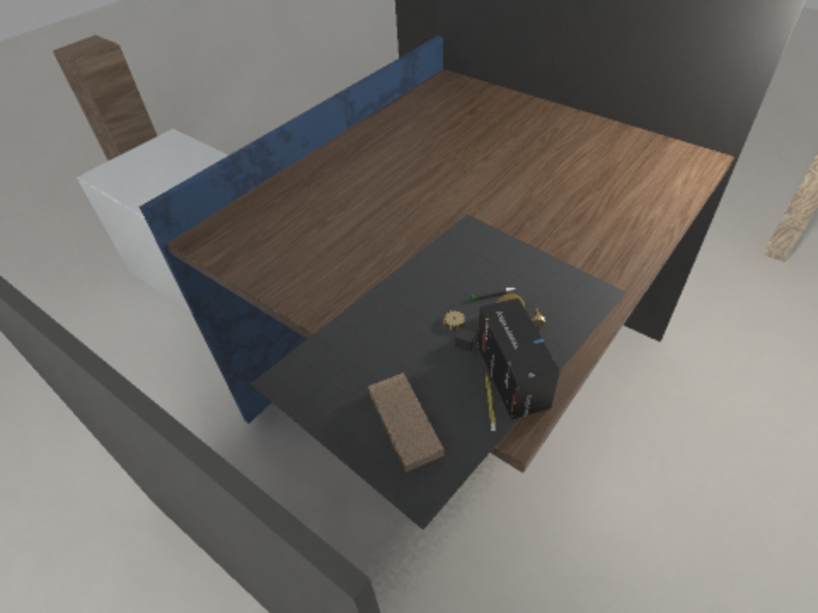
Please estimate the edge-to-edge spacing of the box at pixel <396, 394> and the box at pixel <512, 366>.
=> Approximately 13cm
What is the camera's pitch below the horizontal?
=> Approximately 47°
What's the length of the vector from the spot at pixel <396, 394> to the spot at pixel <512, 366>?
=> Approximately 21cm
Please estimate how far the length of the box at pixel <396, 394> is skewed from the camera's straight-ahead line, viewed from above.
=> Approximately 20°
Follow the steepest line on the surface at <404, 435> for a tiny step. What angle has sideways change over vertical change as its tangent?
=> Approximately 90°
